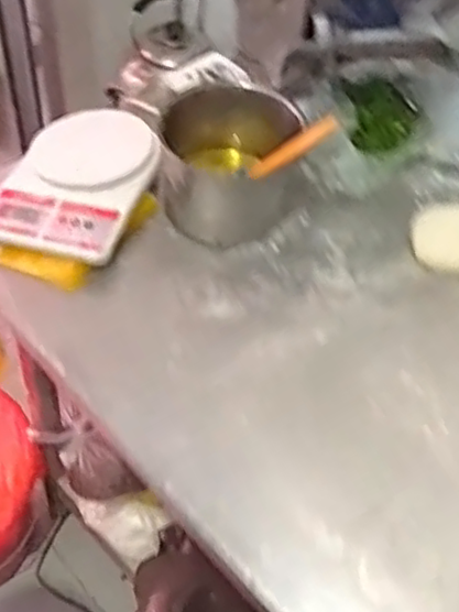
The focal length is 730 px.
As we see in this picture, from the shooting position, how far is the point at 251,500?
636mm

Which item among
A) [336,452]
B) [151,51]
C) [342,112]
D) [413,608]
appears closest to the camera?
[413,608]

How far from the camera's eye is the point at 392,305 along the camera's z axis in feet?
2.506

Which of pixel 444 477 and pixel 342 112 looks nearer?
pixel 444 477

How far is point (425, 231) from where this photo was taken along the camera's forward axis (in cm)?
83.0

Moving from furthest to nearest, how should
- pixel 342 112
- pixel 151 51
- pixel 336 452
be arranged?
pixel 151 51 > pixel 342 112 > pixel 336 452

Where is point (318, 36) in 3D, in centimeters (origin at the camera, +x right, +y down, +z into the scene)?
(9.1, -27.7, 75.9)

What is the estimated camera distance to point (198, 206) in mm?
774

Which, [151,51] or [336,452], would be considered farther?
[151,51]

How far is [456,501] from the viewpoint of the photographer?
0.637 metres

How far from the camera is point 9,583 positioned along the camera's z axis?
4.249 ft

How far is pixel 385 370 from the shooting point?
0.705 metres

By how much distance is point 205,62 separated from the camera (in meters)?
0.903

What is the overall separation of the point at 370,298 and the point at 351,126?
246 millimetres

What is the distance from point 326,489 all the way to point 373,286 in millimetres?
239

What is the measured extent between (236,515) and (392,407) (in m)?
0.176

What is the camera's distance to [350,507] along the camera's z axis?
2.069 feet

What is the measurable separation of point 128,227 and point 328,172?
0.776 ft

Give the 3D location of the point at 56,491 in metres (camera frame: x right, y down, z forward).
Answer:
(-0.291, 0.310, 1.216)

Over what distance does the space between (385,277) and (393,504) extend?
255 mm

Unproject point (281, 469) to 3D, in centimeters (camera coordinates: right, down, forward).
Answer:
(4.5, 14.4, 65.5)

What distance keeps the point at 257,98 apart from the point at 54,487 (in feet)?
2.425
